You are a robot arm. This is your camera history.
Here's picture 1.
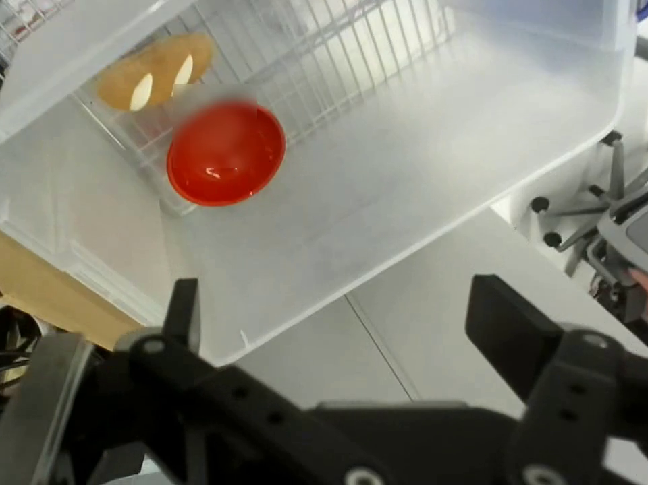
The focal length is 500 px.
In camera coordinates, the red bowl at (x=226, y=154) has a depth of 68.2 centimetres.
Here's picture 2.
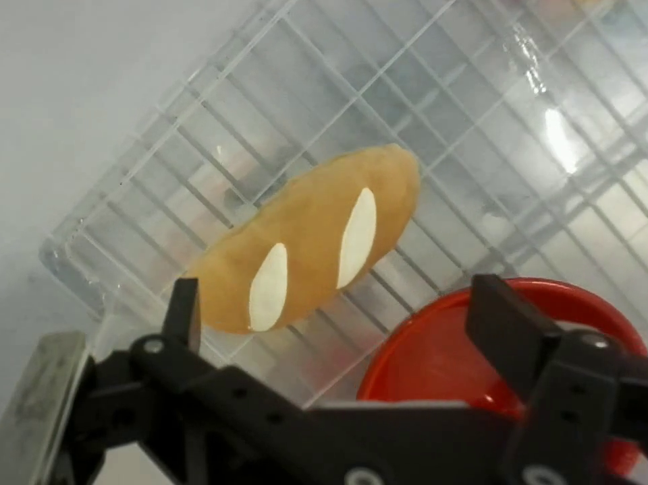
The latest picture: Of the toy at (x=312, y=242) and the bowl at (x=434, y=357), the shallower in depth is the toy.
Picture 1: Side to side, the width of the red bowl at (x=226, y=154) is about 15.9 centimetres.
